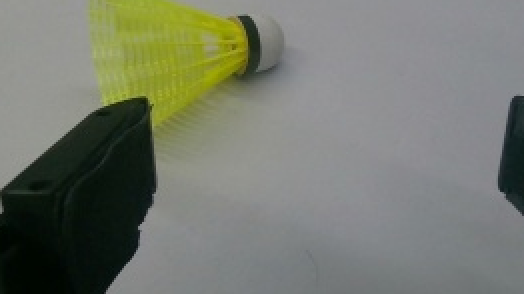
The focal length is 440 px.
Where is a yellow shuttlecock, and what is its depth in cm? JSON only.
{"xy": [171, 49], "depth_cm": 15.9}
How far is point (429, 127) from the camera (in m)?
0.173
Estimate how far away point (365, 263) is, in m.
0.133
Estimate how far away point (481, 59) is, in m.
0.203
